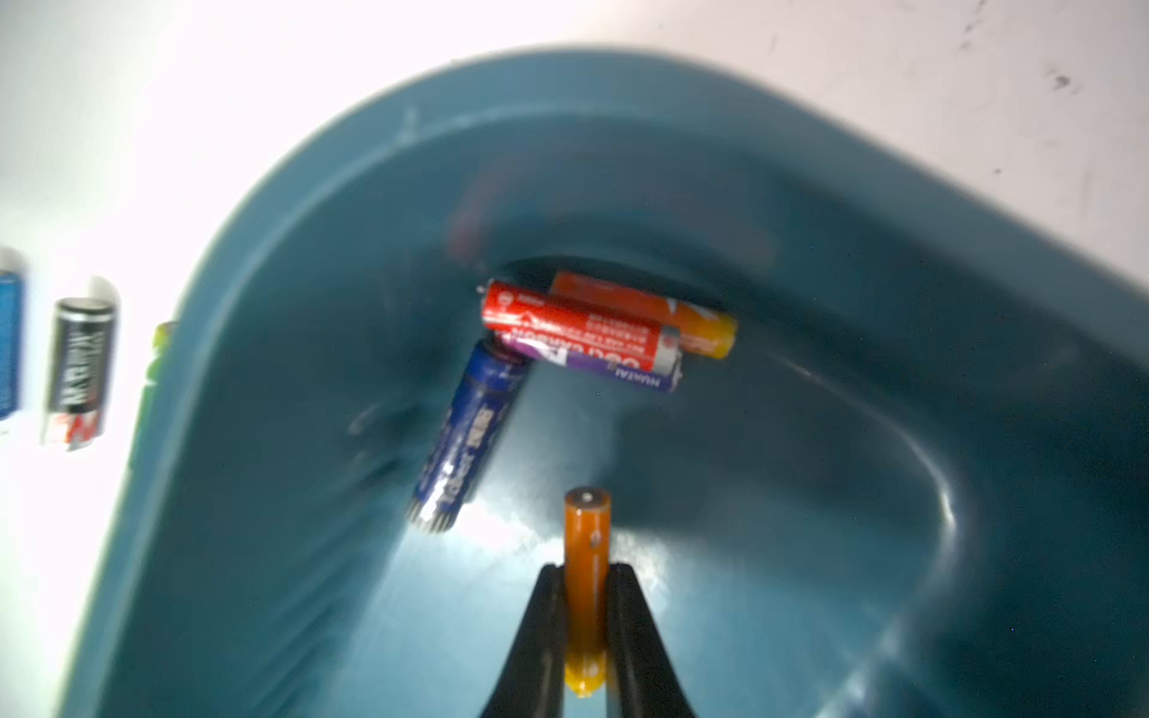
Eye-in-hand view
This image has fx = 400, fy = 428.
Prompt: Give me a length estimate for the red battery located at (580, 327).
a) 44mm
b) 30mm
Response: a) 44mm

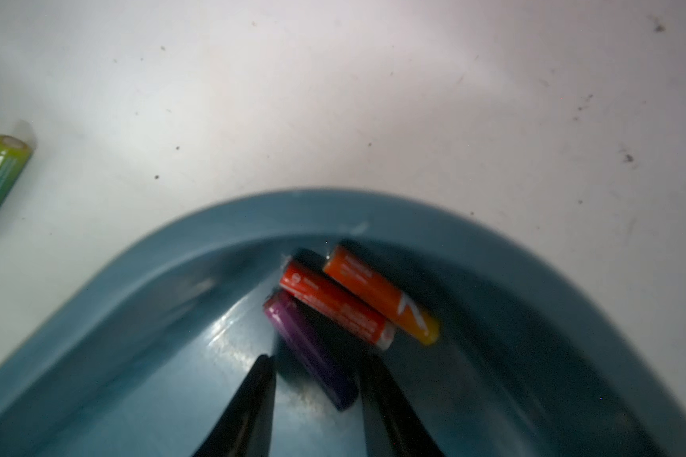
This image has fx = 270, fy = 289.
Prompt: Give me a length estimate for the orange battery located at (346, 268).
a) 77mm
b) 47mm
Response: b) 47mm

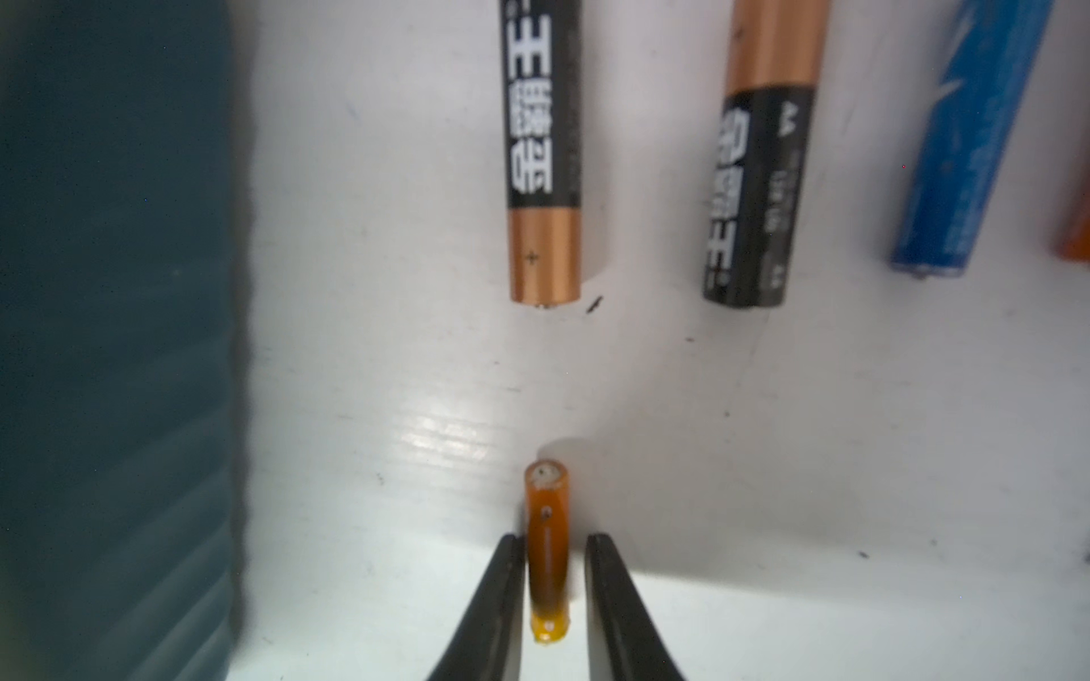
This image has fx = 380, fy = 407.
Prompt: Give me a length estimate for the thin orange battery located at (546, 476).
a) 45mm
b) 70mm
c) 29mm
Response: a) 45mm

